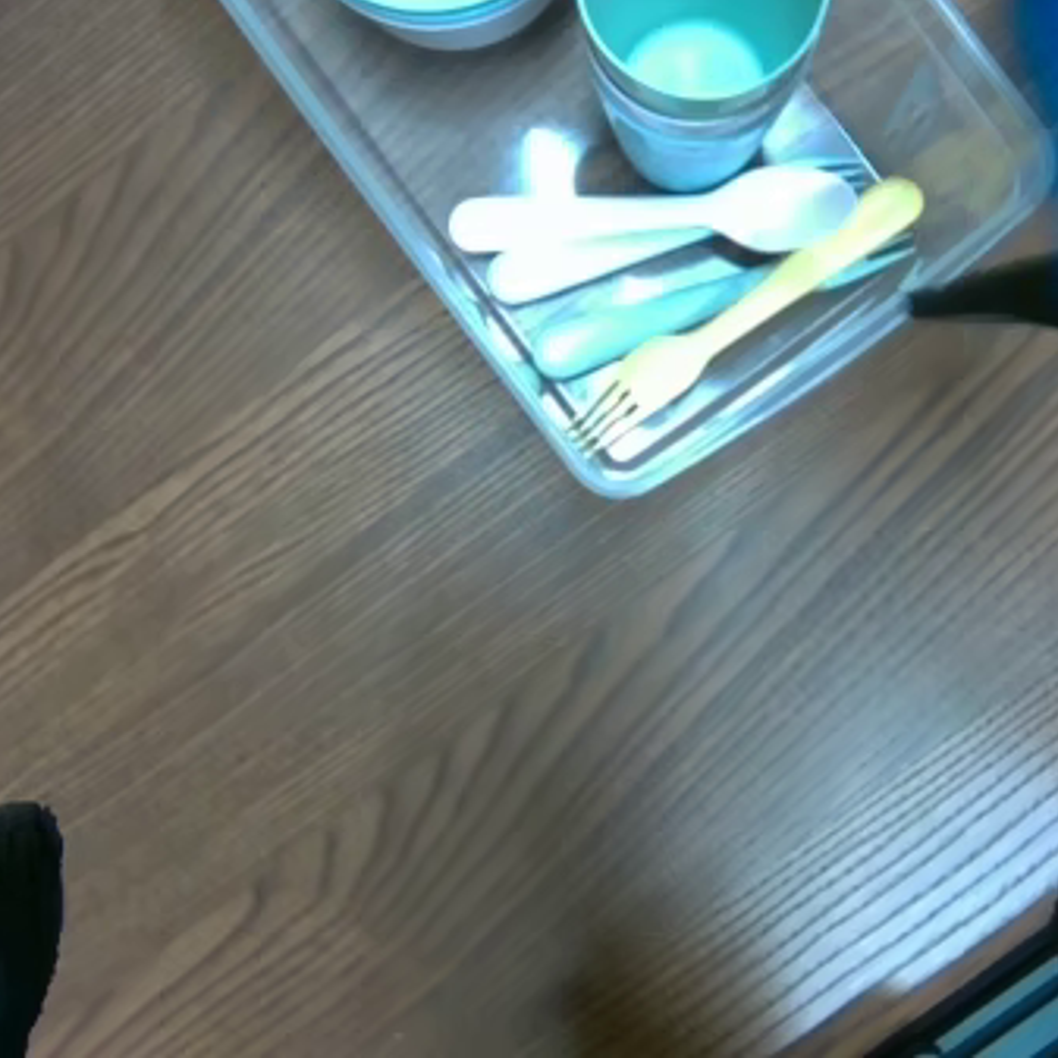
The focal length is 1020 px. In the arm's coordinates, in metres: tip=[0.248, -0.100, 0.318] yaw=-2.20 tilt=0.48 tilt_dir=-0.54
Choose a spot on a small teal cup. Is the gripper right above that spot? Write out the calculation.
Small teal cup: pixel (704, 1)
Where the gripper would land: (599, 592)
Gap right in the image ≈ 0.036 m
Gap up in the image ≈ 0.214 m
Image right, in the arm's axes = (cos(yaw), sin(yaw)) = (cos(-2.20), sin(-2.20)) = (-0.589, -0.808)
Image up, in the arm's axes = (-sin(yaw), cos(yaw)) = (0.808, -0.589)
Move = gap right × image right + gap up × image up = 0.036 × (-0.589, -0.808) + 0.214 × (0.808, -0.589) = (0.152, -0.155) m
Target = tip + move = (0.248, -0.100) + (0.152, -0.155) = (0.400, -0.255) m
Distance to move = √(0.152² + (-0.155)²) = 0.217 m
Lined up (within 0.02 m)? 0.217 ≥ 0.02, so no
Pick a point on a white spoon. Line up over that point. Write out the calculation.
White spoon: pixel (773, 208)
Where the gripper would land: (599, 592)
Gap right in the image ≈ 0.066 m
Gap up in the image ≈ 0.152 m
Image right, in the arm's axes = (cos(yaw), sin(yaw)) = (cos(-2.20), sin(-2.20)) = (-0.589, -0.808)
Image up, in the arm's axes = (-sin(yaw), cos(yaw)) = (0.808, -0.589)
Move = gap right × image right + gap up × image up = 0.066 × (-0.589, -0.808) + 0.152 × (0.808, -0.589) = (0.084, -0.143) m
Target = tip + move = (0.248, -0.100) + (0.084, -0.143) = (0.332, -0.243) m
Distance to move = √(0.084² + (-0.143)²) = 0.166 m
Lined up to begin with (within 0.02 m)? 0.166 ≥ 0.02, so no
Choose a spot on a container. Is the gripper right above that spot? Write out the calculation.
Container: pixel (447, 127)
Where the gripper would land: (599, 592)
Gap right in the image ≈ -0.066 m
Gap up in the image ≈ 0.194 m
Image right, in the arm's axes = (cos(yaw), sin(yaw)) = (cos(-2.20), sin(-2.20)) = (-0.589, -0.808)
Image up, in the arm's axes = (-sin(yaw), cos(yaw)) = (0.808, -0.589)
Move = gap right × image right + gap up × image up = -0.066 × (-0.589, -0.808) + 0.194 × (0.808, -0.589) = (0.196, -0.061) m
Target = tip + move = (0.248, -0.100) + (0.196, -0.061) = (0.444, -0.161) m
Distance to move = √(0.196² + (-0.061)²) = 0.205 m
Lined up (within 0.02 m)? 0.205 ≥ 0.02, so no
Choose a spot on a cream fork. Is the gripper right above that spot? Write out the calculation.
Cream fork: pixel (663, 368)
Where the gripper would land: (599, 592)
Gap right in the image ≈ 0.025 m
Gap up in the image ≈ 0.091 m
Image right, in the arm's axes = (cos(yaw), sin(yaw)) = (cos(-2.20), sin(-2.20)) = (-0.589, -0.808)
Image up, in the arm's axes = (-sin(yaw), cos(yaw)) = (0.808, -0.589)
Move = gap right × image right + gap up × image up = 0.025 × (-0.589, -0.808) + 0.091 × (0.808, -0.589) = (0.059, -0.074) m
Target = tip + move = (0.248, -0.100) + (0.059, -0.074) = (0.307, -0.174) m
Distance to move = √(0.059² + (-0.074)²) = 0.095 m
Lined up (within 0.02 m)? 0.095 ≥ 0.02, so no
